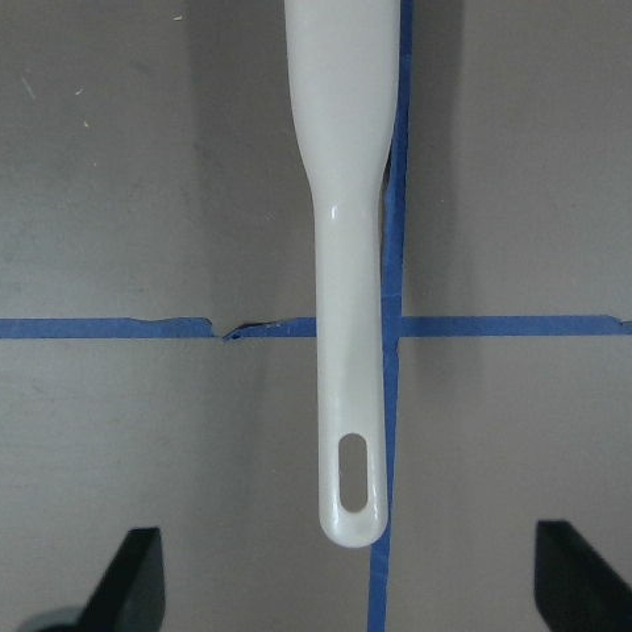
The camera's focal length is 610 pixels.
* **jaw tip to the brush handle at (x=341, y=40) distance:** 15.8 cm
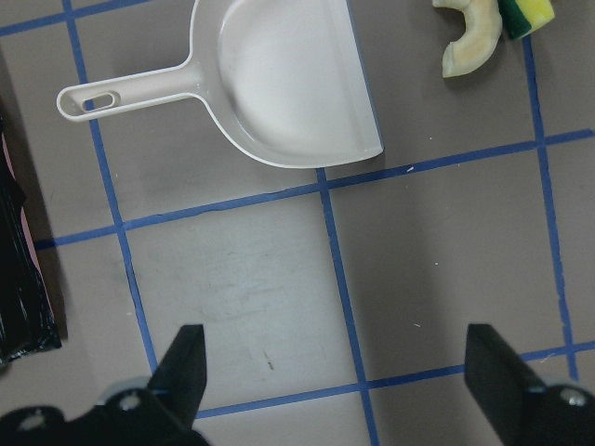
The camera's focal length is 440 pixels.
* **jaw tip to the dustpan at (x=271, y=65) distance:** 37.5 cm
